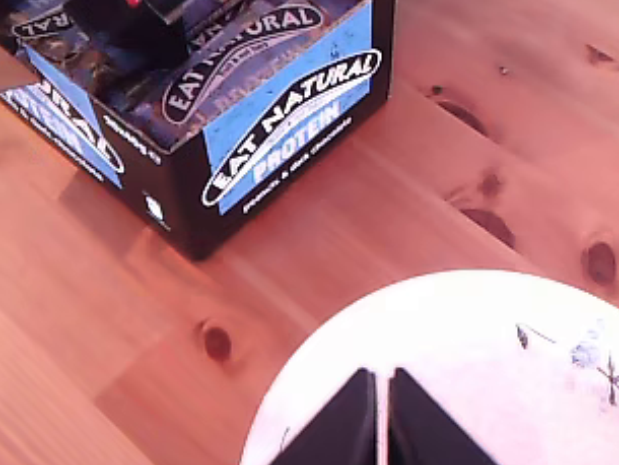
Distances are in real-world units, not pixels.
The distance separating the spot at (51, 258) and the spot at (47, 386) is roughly 66mm.
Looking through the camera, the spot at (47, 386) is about 411mm away.
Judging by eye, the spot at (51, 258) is 447mm from the camera.
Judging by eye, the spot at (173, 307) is 431mm from the camera.
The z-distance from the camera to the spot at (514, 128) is 480mm.
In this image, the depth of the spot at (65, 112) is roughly 424mm.
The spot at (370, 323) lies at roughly 385mm from the camera.
